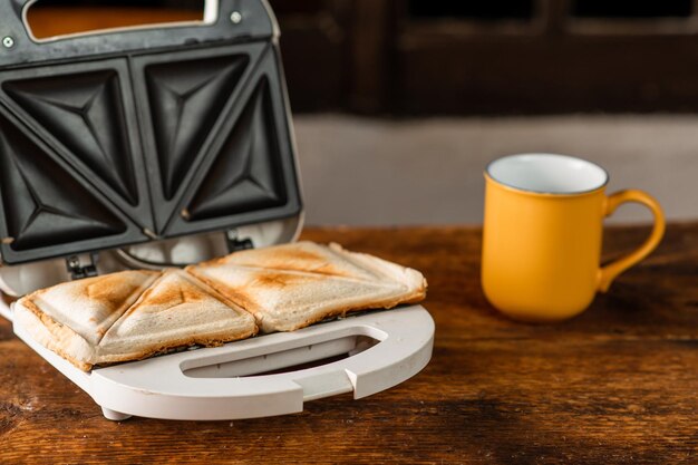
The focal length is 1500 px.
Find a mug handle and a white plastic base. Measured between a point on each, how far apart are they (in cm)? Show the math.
Mug handle: at (648, 243), depth ≈ 97.7 cm
White plastic base: at (252, 366), depth ≈ 87.2 cm
Difference across the image ≈ 26.1 cm
Depth difference = 97.7 - 87.2 = 10.5 cm
Distance = sqrt(difference across the image^2 + depth difference^2) = sqrt(26.1^2 + 10.5^2) = 28.1 cm
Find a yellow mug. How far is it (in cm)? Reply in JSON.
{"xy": [551, 234], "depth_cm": 94.6}
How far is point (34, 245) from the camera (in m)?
0.938
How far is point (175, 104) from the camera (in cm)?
98.6
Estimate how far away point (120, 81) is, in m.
0.961
